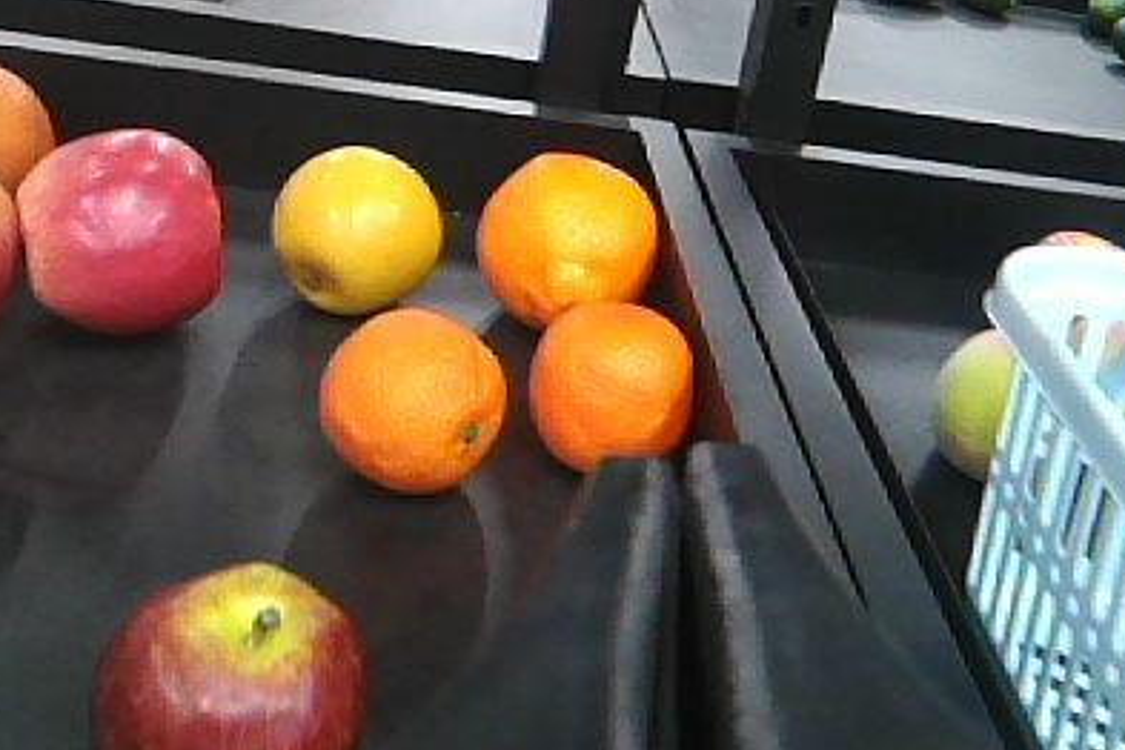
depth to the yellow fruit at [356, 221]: 69 cm
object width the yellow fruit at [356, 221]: 8 cm
